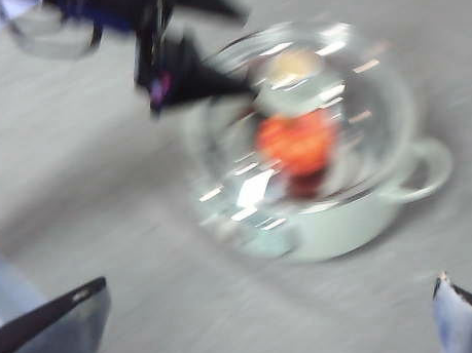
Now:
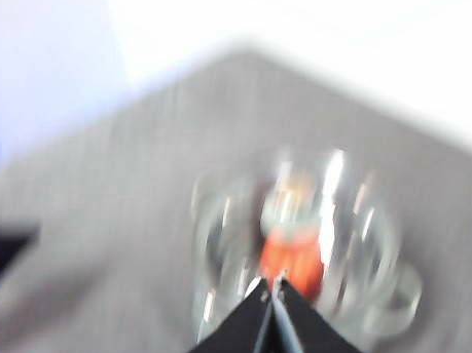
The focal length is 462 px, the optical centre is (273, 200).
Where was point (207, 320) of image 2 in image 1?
[212, 216]
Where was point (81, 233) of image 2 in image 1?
[60, 134]
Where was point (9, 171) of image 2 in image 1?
out of view
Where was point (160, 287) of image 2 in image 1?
[157, 184]
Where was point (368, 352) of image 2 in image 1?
[385, 227]
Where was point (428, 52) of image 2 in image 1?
out of view
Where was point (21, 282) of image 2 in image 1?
[6, 194]
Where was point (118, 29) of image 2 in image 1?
out of view
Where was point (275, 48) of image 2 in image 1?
out of view
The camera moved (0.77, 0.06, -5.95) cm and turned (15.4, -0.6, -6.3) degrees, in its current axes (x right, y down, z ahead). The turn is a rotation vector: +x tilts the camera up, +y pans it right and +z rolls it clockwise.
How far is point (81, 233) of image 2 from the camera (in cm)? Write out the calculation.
Match in image 1: (60, 134)
Lens distortion: small
Without the rotation = (60, 134) rotated by (-15.4, 0.6, 6.3) degrees = (69, 236)
Parallax in x = 69 − 81 = -12 px
Pixels from centre = 69 − 273 = -204 px
Depth = (focal length × move right − pixels from centre × move ahead) ÷ parallax = (462 × 0.77 − (-204) × (-5.95)) ÷ (-12) = (355.74 − 1213.8) ÷ (-12) = -858.06 ÷ (-12) = 71.5 cm
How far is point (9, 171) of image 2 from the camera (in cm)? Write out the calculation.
Match in image 1: out of view, so can't triangulate
Depth by eye ≈ 82.8 cm
